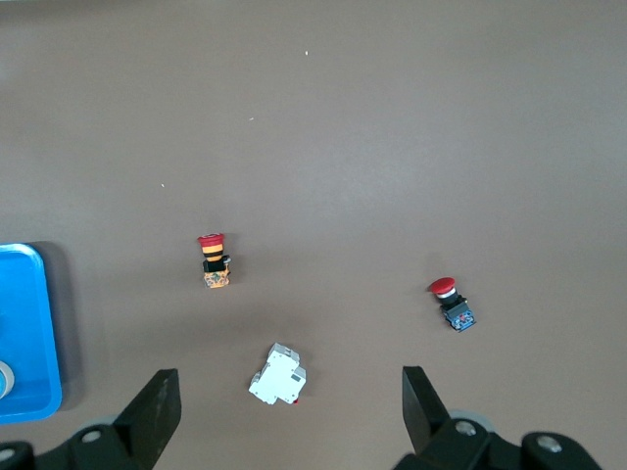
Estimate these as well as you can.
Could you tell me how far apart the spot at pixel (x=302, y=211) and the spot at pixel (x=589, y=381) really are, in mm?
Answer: ~544 mm
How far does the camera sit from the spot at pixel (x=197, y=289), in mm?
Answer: 582 mm, roughly.
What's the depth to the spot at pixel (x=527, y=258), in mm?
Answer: Close to 596 mm.
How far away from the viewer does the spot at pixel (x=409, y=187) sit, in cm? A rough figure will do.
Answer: I'd say 58 cm.
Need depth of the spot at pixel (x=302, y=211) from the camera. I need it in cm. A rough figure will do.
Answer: 58 cm.
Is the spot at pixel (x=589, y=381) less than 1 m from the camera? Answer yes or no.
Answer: Yes.
